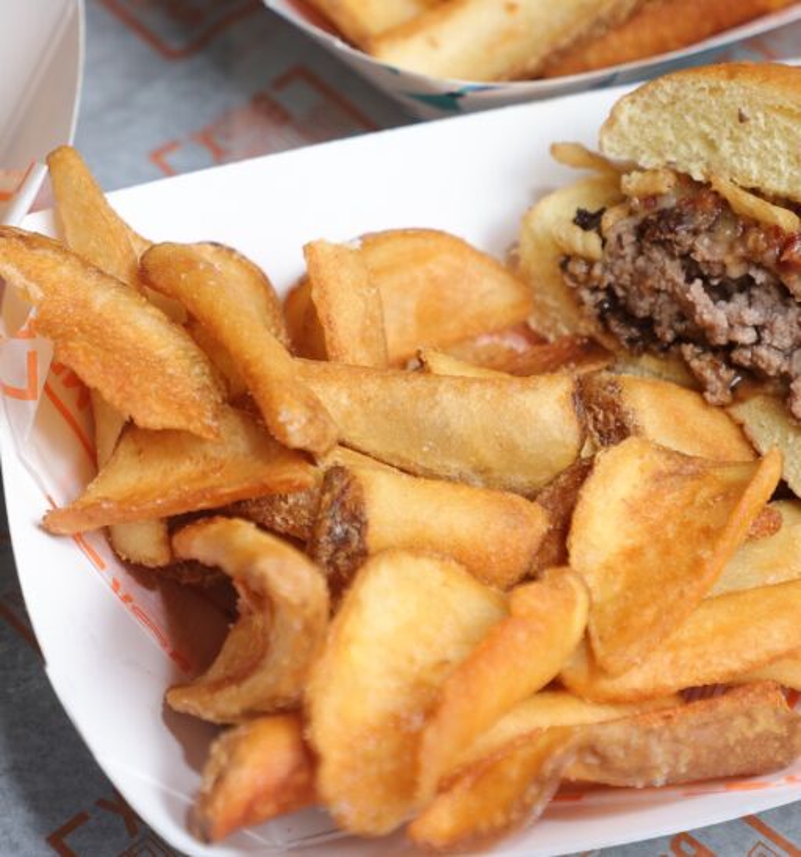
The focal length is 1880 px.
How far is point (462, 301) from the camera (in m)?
0.46
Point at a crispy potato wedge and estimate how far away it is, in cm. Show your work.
Position in the image: (388, 679)
Endpoints: (338, 823), (432, 557)
Apparent span = sqrt((432 - 338)^2 + (823 - 557)^2) = 282 px
Real span ≈ 5.5 cm
Distance = focal length * real span / apparent span = 1880 * 5.5 / 282 = 36.7 cm
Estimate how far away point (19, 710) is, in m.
0.44
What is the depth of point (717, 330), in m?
0.45
